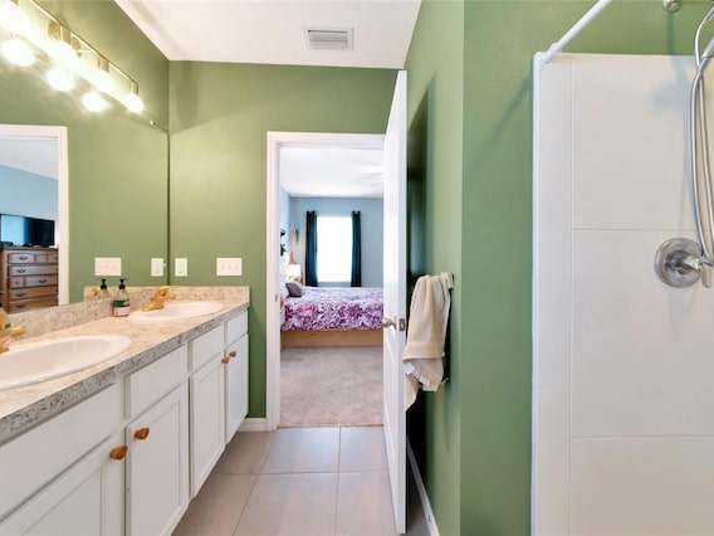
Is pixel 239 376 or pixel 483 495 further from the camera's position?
pixel 239 376

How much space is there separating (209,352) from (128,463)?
22.4 inches

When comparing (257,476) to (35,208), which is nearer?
(35,208)

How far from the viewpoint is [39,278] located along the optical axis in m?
1.20

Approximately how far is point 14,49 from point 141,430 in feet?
4.91

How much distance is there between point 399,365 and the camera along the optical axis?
1.20m

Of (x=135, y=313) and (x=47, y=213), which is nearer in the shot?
(x=47, y=213)

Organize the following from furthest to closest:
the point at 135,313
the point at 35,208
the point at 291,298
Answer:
the point at 291,298, the point at 135,313, the point at 35,208

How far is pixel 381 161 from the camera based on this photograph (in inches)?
160

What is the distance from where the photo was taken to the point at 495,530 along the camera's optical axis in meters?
0.90

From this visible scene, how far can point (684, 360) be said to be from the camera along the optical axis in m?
0.84

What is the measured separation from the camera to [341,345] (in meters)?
3.79

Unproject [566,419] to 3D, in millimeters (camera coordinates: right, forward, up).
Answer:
(641, 856, -462)

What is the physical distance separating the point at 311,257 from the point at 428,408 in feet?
17.6

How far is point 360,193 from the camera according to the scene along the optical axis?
238 inches

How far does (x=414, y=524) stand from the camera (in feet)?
4.25

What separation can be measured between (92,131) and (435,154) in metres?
1.69

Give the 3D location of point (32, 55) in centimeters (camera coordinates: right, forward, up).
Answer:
(-130, 116, 85)

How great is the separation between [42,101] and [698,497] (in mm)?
2780

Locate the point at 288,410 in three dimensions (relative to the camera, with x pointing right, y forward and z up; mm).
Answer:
(-542, 2271, -1137)

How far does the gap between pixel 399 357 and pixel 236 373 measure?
117cm

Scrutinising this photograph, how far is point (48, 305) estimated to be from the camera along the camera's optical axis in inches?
48.3

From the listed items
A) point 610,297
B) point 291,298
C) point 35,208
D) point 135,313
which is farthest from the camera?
point 291,298
